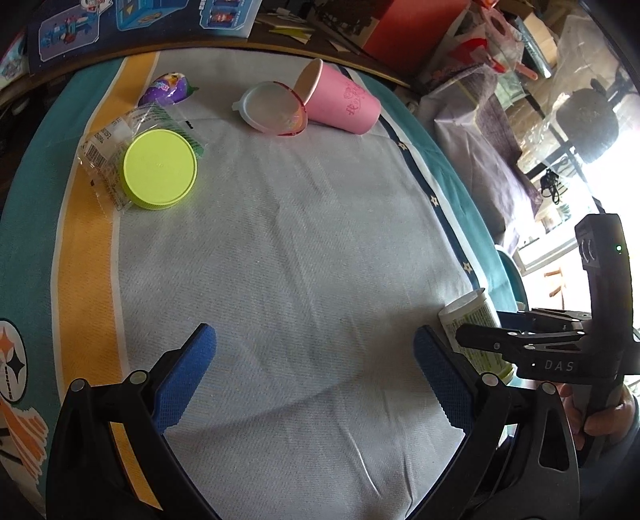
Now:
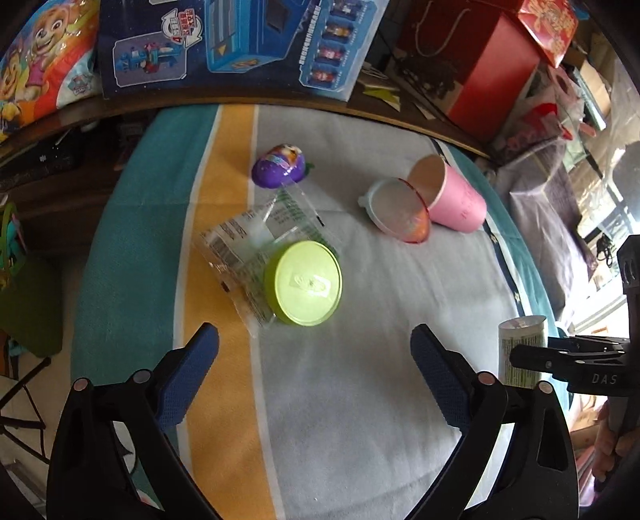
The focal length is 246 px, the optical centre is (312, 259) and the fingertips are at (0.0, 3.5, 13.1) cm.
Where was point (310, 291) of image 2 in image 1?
[160, 172]
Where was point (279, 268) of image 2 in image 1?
[129, 153]
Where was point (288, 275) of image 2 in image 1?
[138, 159]
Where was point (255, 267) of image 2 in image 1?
[115, 159]
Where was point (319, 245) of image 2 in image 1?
[171, 133]
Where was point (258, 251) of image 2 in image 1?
[118, 145]
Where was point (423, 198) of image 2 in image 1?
[299, 96]
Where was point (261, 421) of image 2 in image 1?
[117, 308]
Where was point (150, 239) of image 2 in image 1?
[49, 169]
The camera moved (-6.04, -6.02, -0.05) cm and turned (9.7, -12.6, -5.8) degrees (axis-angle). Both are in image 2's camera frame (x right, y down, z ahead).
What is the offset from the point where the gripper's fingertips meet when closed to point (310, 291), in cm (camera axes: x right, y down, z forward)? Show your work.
Match in image 1: (160, 172)
Lens distortion: too large to triangulate
Estimated depth ≈ 15.5 cm
Right of the camera = (x - centre x) * depth / focal length = (310 - 312) * 15.5 / 246 = -0.1 cm
Down from the camera = (y - centre y) * depth / focal length = (291 - 259) * 15.5 / 246 = 2.0 cm
From the fingertips = (right, down, depth) - fingertips = (-0.1, 2.0, 15.5) - (0.0, 3.5, 13.1) = (-0.1, -1.5, 2.4) cm
Between the fingers? no
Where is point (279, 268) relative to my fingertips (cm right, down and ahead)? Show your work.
Match in image 1: (129, 153)
Lens distortion: too large to triangulate
Estimated depth ≈ 14.3 cm
Right of the camera = (x - centre x) * depth / focal length = (279 - 312) * 14.3 / 246 = -1.9 cm
Down from the camera = (y - centre y) * depth / focal length = (268 - 259) * 14.3 / 246 = 0.5 cm
From the fingertips = (right, down, depth) - fingertips = (-1.9, 0.5, 14.3) - (0.0, 3.5, 13.1) = (-1.9, -3.0, 1.2) cm
Between the fingers? no
